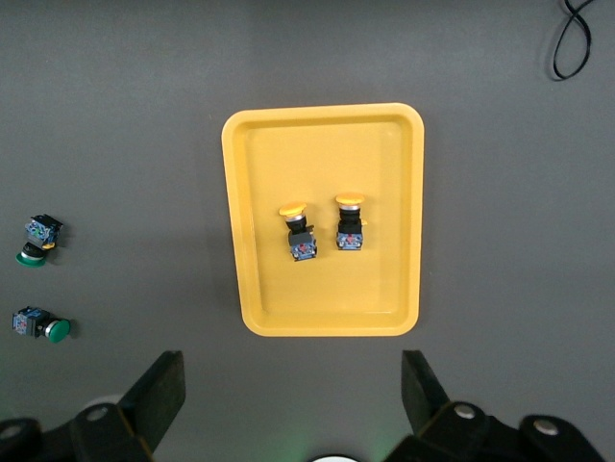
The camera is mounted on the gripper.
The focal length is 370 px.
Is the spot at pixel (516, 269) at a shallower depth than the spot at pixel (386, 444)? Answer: yes
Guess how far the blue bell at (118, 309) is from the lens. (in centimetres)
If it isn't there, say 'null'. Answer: null
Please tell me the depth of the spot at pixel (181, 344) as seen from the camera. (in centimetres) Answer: around 63.0 cm
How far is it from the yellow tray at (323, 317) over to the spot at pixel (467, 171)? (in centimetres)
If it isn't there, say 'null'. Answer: around 30.2 cm
